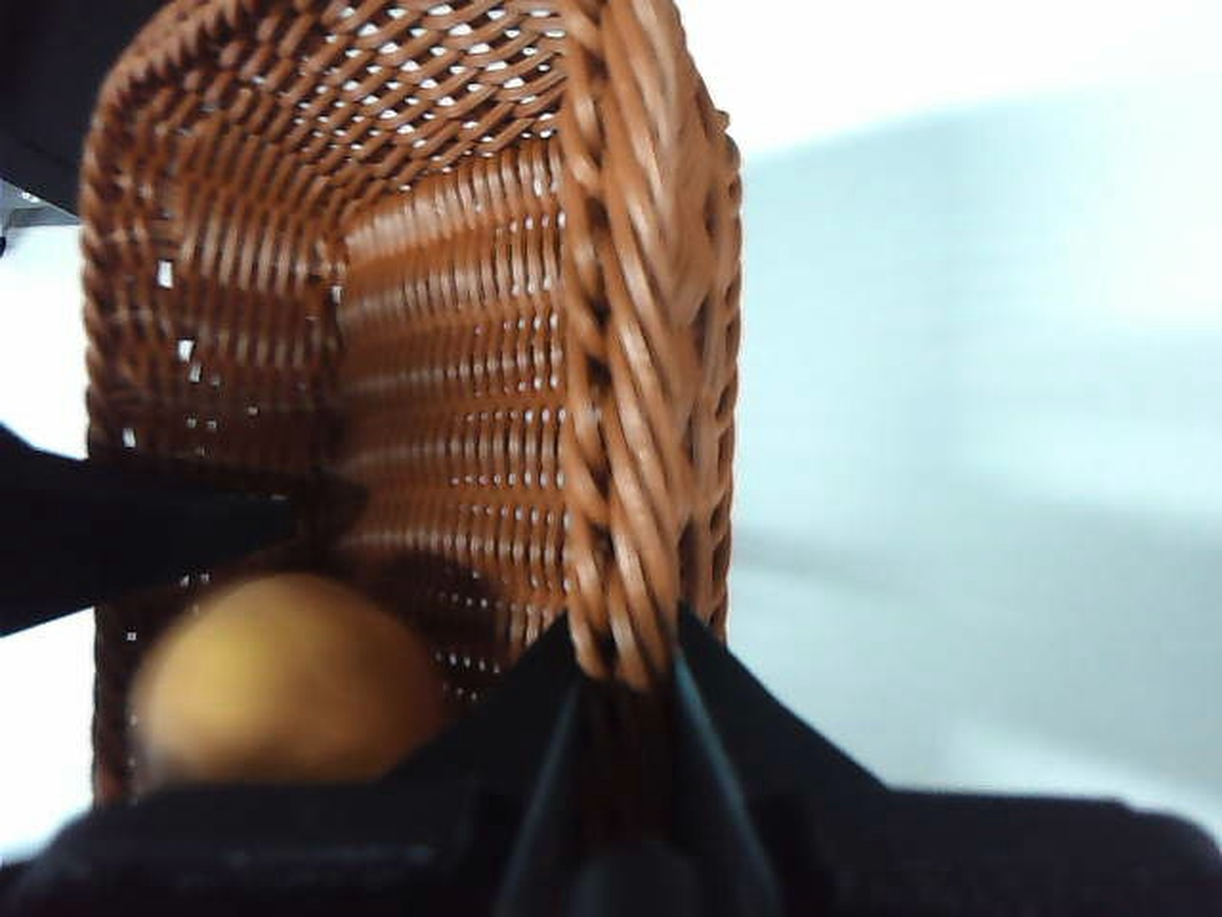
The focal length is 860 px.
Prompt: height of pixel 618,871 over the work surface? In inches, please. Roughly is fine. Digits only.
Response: 7

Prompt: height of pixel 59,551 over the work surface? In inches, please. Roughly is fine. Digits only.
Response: 7

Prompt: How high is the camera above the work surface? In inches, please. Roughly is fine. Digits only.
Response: 10

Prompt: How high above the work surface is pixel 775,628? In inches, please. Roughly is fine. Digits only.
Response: 0

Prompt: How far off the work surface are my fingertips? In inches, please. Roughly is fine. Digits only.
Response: 6

